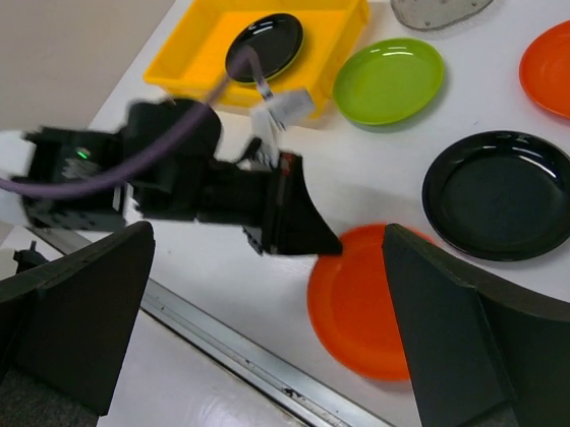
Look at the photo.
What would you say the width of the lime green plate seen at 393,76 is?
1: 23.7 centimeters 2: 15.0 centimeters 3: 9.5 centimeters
2
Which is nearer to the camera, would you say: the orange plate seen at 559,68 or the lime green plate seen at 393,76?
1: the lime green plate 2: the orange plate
2
